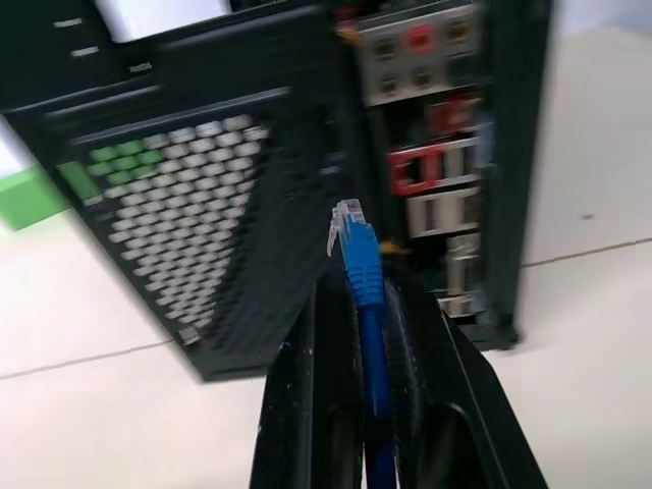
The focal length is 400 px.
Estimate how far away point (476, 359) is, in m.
0.066
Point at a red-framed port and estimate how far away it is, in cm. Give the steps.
Location: (429, 155)
Edges: (391, 175), (439, 166)
Apparent size = sqrt((439 - 391)**2 + (175 - 166)**2) = 49 px
Real size ~ 2.0 cm
Distance from the camera = focal length * real size / apparent size = 400 * 2.0 / 49 = 16.3 cm
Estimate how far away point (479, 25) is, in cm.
12.9
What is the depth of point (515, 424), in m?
0.058
